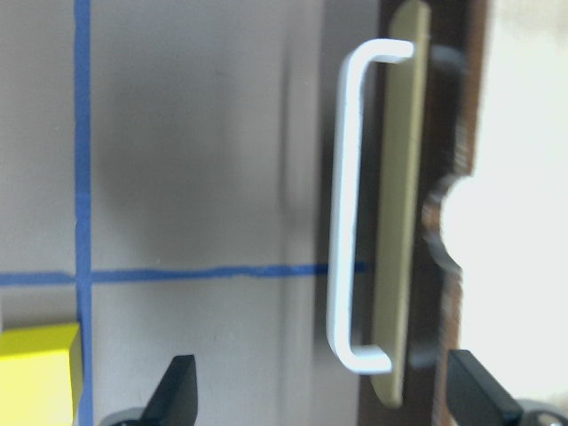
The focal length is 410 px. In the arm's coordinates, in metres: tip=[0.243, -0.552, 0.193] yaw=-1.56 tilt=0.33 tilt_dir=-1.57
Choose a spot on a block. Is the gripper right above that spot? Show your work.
Block: pixel (40, 357)
Where the gripper would land: (224, 259)
Gap right in the image ≈ -0.132 m
Gap up in the image ≈ -0.048 m
Image right, in the arm's axes = (cos(yaw), sin(yaw)) = (cos(-1.56), sin(-1.56)) = (0.011, -1.000)
Image up, in the arm's axes = (-sin(yaw), cos(yaw)) = (1.000, 0.011)
Move = gap right · image right + gap up · image up = -0.132 · (0.011, -1.000) + (-0.048) · (1.000, 0.011) = (-0.049, 0.131) m
New position = tip + move = (0.243, -0.552) + (-0.049, 0.131) = (0.194, -0.421) m
Length of the move = √((-0.049)² + 0.131²) = 0.140 m
Lined up (within 0.02 m)? 0.140 ≥ 0.02, so no
